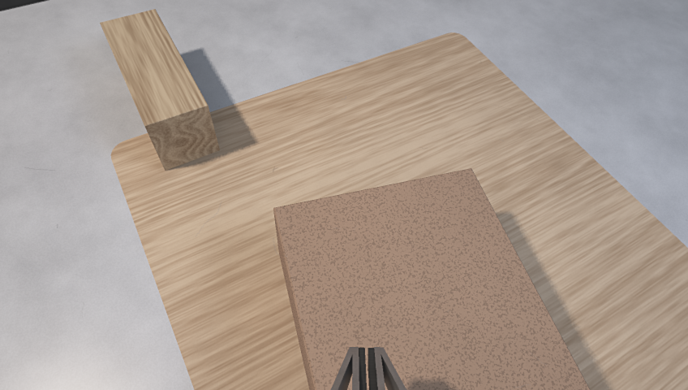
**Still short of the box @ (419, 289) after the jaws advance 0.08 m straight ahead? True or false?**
false

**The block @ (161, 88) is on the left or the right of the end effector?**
left

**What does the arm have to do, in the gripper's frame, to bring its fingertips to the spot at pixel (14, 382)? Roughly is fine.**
left by 0.17 m; down by 0.05 m; forward by 0.06 m

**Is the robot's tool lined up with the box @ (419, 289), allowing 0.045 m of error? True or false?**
true

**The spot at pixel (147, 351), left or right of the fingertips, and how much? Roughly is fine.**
left by 0.11 m

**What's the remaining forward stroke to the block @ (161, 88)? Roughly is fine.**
0.14 m

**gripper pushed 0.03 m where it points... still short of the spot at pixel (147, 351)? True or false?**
true

